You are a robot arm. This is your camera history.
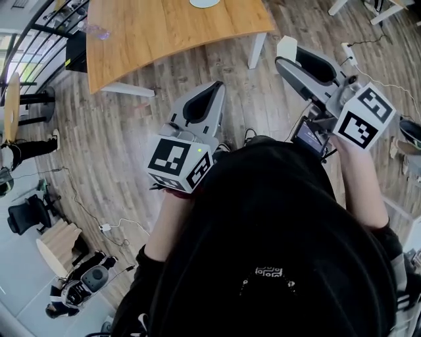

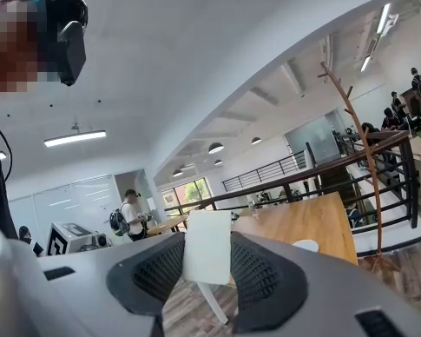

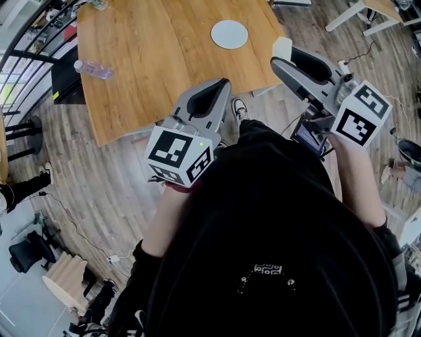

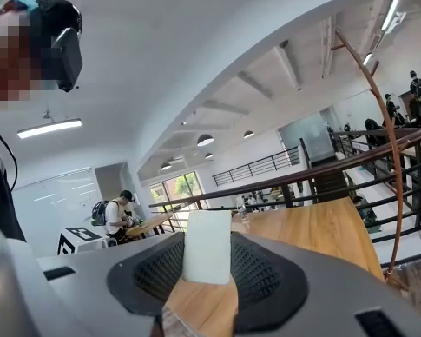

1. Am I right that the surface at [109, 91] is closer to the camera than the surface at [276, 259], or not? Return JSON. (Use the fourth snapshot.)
{"value": false}
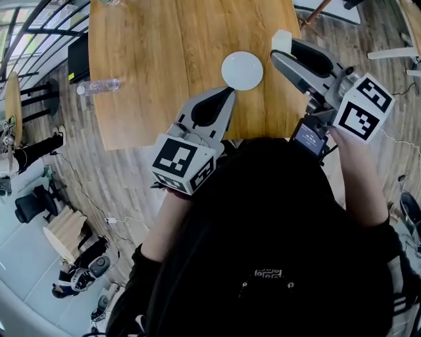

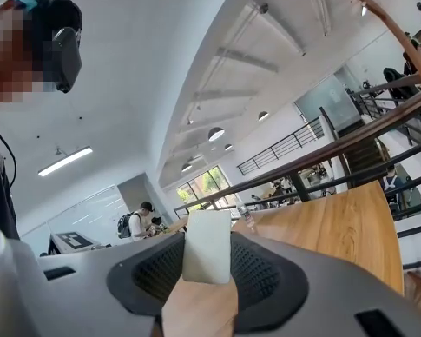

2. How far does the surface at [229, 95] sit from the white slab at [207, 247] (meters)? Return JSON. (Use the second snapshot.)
{"value_m": 1.61}
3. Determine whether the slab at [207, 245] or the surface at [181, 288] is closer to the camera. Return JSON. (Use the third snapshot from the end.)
{"value": "slab at [207, 245]"}
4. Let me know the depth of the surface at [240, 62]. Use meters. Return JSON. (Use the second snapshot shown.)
{"value_m": 1.22}
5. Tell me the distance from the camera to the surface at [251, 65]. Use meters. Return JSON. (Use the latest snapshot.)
{"value_m": 3.21}
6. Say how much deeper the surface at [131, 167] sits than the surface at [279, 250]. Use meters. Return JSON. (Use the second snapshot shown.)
{"value_m": 3.02}
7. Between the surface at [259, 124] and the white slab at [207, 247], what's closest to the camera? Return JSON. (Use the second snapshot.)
{"value": "white slab at [207, 247]"}
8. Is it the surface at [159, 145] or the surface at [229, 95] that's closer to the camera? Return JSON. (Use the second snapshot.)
{"value": "surface at [229, 95]"}
